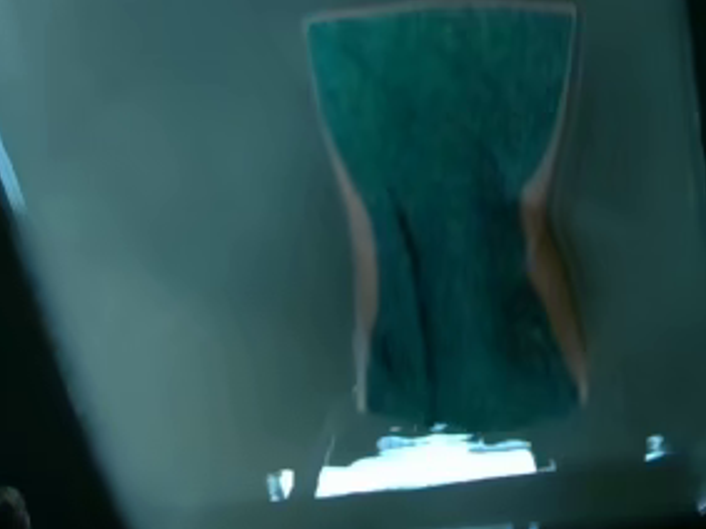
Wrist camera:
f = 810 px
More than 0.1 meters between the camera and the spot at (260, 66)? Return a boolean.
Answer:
True
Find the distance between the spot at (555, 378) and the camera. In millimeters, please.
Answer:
I'd say 176 millimeters.
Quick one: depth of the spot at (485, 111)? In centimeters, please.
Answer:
15.8 centimeters.
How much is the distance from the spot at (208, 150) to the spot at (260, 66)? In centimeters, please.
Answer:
About 2.5 centimeters.
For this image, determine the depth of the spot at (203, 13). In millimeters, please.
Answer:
About 189 millimeters.
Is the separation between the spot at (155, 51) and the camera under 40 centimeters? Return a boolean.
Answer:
True
